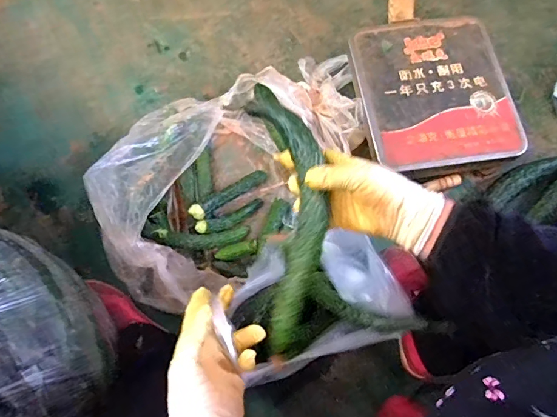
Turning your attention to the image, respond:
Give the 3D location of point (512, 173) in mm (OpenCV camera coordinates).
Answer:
(479, -73, 830)

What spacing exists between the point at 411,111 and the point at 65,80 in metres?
0.778

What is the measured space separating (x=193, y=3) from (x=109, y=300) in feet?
2.387

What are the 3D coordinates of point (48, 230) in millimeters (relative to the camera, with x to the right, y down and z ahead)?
(-472, 44, 831)

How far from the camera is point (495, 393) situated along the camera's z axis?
217 mm

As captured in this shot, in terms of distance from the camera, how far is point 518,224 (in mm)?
818

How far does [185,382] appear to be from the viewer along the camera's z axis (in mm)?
352

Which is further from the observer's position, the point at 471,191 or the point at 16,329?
the point at 471,191

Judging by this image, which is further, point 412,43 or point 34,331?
point 412,43

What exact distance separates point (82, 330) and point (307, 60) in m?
0.680

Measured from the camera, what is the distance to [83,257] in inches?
32.20

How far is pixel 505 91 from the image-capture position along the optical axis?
815mm

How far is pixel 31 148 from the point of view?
885 millimetres

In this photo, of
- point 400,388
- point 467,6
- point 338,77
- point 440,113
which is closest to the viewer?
point 400,388

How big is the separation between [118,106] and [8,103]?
246 millimetres

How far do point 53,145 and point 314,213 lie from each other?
720 millimetres

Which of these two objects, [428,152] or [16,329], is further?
[428,152]

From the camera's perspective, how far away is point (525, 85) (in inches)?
36.55

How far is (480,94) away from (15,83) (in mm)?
1024

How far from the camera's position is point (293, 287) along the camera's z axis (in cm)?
43.0

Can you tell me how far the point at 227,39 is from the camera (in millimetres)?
964

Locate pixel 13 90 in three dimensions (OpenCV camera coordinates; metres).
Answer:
(-0.607, -0.270, 0.928)

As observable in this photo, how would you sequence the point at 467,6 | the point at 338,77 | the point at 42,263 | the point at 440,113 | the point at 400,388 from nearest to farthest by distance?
the point at 42,263 < the point at 400,388 < the point at 440,113 < the point at 338,77 < the point at 467,6
